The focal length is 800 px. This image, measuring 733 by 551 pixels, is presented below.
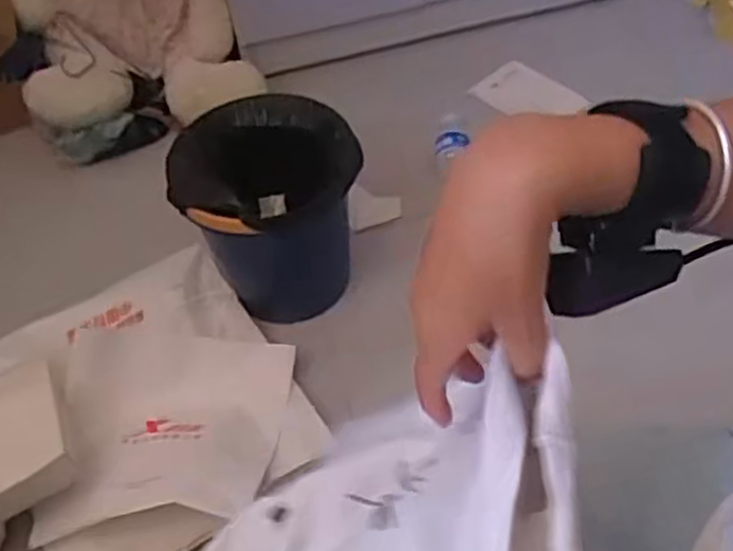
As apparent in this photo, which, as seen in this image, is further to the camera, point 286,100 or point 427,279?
point 286,100

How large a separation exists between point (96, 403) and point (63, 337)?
0.16 metres

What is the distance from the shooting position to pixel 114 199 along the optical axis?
5.508 feet

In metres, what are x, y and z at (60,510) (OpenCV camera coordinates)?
(-0.394, 0.303, 1.044)

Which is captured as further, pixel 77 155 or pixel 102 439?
pixel 77 155

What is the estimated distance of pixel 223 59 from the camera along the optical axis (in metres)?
1.74

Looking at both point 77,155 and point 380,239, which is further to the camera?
point 77,155

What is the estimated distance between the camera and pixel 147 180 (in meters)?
1.68

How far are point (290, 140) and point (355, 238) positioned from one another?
0.839ft

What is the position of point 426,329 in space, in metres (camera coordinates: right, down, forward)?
(0.027, 0.024, 0.361)

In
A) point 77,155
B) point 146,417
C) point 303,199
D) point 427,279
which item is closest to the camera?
point 427,279

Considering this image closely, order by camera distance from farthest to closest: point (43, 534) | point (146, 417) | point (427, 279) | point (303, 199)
1. point (303, 199)
2. point (146, 417)
3. point (43, 534)
4. point (427, 279)

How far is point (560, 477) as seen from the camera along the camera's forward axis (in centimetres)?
33.2

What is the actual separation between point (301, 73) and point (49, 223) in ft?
2.11

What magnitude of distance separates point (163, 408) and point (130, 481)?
0.485 feet

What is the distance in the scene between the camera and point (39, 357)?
1.23m

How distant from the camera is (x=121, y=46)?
185.8cm

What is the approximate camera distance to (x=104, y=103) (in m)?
1.74

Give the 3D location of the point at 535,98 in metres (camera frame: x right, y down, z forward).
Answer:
(0.385, -0.402, 1.812)

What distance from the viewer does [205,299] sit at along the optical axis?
126.3cm

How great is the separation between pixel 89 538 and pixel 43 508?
0.232 ft

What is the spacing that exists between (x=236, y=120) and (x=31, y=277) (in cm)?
71.5

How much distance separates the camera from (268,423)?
3.969ft
